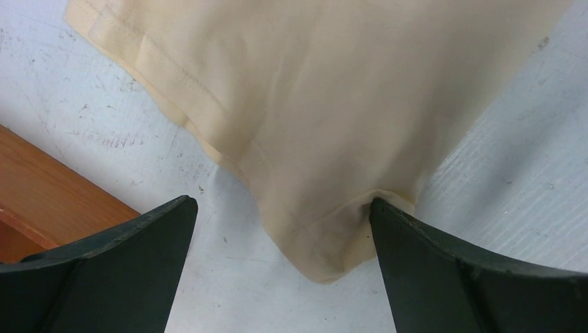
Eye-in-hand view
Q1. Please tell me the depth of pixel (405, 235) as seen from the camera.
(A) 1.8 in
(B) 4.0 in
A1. (B)

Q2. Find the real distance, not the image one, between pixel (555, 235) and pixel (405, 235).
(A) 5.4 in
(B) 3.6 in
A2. (B)

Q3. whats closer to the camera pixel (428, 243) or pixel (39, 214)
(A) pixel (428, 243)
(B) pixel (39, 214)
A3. (A)

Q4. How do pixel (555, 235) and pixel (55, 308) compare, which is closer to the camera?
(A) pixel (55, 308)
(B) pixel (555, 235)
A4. (A)

